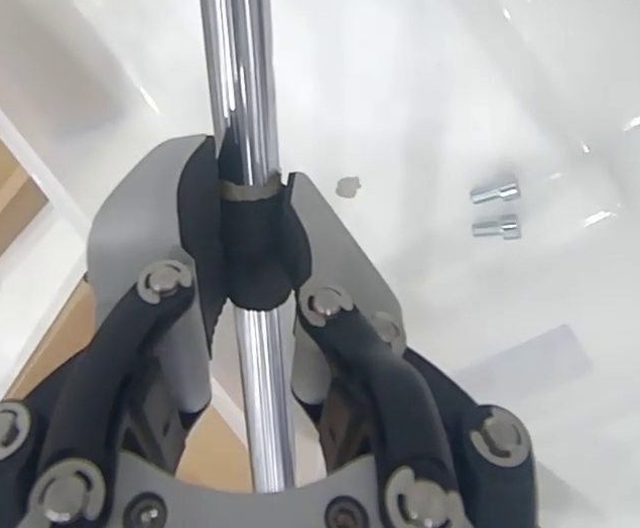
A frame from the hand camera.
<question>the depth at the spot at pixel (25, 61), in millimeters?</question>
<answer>187 millimeters</answer>
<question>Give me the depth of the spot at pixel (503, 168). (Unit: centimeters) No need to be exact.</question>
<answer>25 centimeters</answer>
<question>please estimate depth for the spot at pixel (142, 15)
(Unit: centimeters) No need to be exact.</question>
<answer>22 centimeters</answer>
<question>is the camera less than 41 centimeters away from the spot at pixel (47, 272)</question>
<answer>yes</answer>
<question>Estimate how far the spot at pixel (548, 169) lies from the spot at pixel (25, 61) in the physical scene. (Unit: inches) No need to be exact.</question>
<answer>10 inches</answer>
